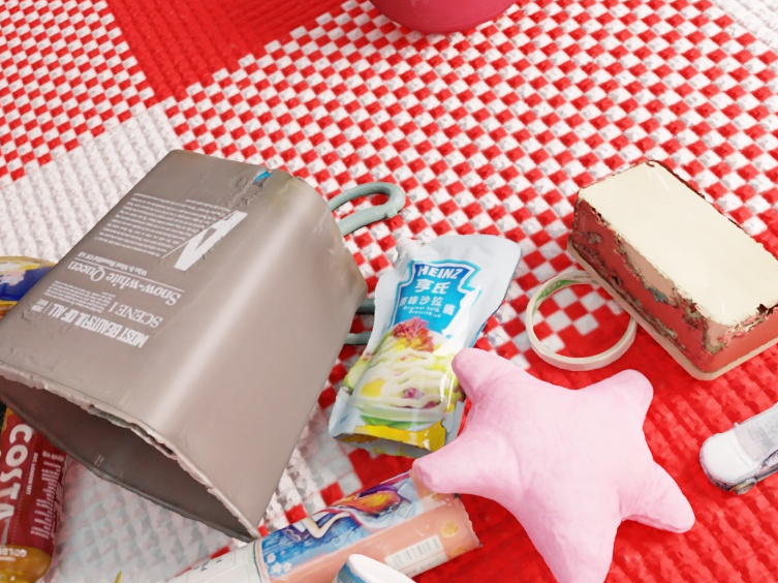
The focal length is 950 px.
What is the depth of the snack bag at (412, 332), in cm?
72.7
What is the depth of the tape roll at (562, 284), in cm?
73.4
